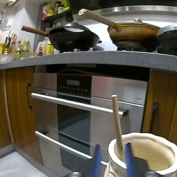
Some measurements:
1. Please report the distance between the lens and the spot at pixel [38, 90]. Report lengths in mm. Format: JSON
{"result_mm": 714}
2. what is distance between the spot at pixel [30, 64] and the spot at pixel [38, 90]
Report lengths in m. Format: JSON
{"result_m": 0.144}
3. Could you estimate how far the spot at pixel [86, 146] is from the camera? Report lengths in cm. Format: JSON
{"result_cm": 56.4}
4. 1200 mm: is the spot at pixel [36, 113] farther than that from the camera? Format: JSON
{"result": false}
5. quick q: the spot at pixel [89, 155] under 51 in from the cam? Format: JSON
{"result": true}
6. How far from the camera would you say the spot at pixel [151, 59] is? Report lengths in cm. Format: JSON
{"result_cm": 35.6}
